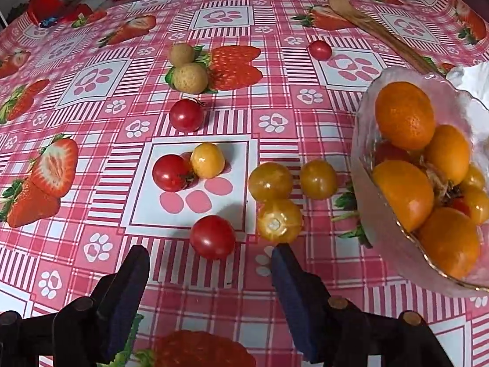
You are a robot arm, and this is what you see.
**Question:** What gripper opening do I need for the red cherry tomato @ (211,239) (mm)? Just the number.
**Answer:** 21

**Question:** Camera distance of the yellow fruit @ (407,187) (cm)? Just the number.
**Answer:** 9.5

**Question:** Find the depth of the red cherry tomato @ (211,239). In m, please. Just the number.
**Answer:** 0.120

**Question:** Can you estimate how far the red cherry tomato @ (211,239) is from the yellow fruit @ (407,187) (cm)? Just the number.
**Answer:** 9.2

